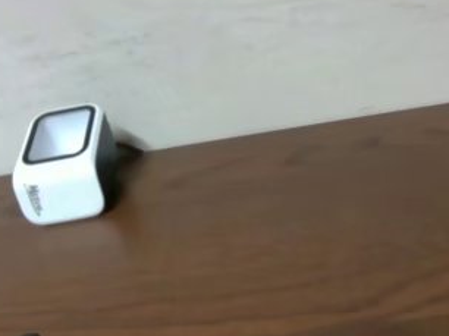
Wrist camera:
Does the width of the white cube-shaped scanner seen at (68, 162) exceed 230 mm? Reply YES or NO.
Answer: NO
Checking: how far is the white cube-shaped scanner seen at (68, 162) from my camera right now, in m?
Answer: 0.470
